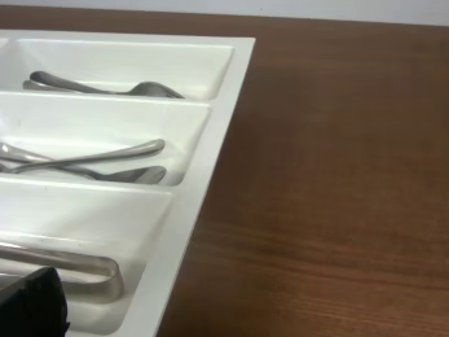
### In this image, is the polished steel spoon located at 146,149 less than 10 centimeters from the tips of the fingers? Answer yes or no.
No.

